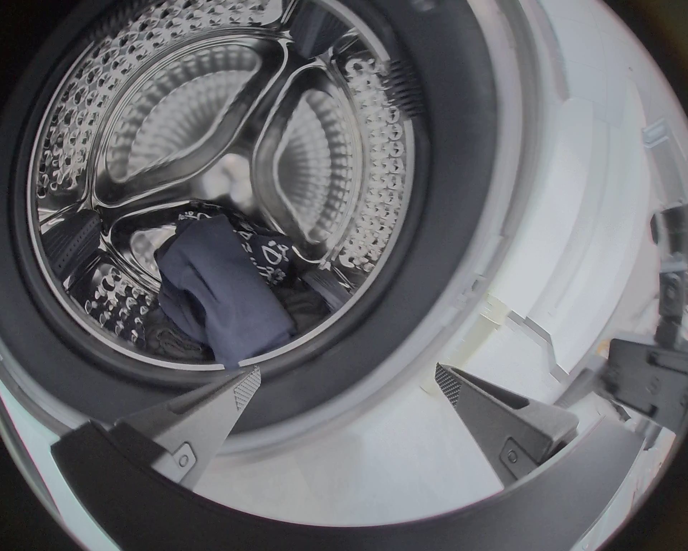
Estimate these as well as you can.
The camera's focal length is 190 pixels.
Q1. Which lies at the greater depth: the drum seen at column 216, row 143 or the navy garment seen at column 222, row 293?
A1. drum

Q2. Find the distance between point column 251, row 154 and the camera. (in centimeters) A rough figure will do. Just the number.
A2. 22

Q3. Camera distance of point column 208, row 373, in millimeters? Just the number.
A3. 133

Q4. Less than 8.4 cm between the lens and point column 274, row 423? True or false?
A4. False

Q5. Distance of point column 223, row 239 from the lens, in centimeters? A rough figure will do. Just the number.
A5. 17

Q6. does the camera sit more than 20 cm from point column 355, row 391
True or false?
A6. False

